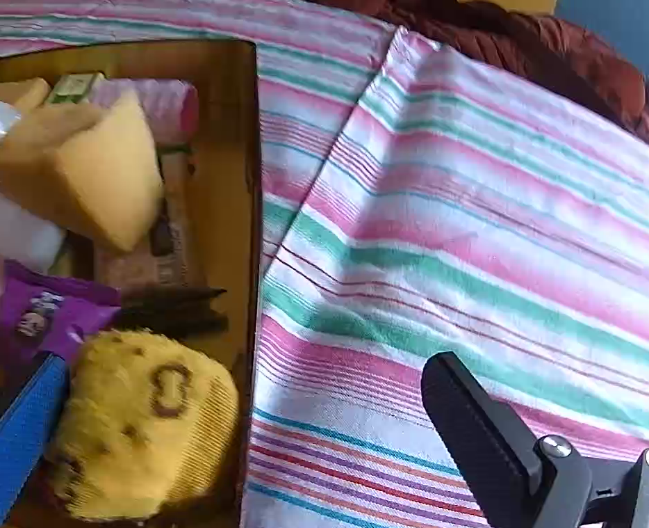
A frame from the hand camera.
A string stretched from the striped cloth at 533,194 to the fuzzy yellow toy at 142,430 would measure 28.1 cm.
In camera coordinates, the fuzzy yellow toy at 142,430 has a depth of 8.9 cm.
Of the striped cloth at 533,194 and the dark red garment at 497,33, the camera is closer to the striped cloth.
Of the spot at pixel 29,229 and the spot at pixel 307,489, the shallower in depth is the spot at pixel 307,489.
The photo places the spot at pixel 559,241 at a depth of 25.4 cm.
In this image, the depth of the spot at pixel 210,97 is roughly 26.7 cm.
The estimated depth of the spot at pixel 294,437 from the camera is 16.2 cm.
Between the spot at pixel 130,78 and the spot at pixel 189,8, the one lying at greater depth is the spot at pixel 189,8.
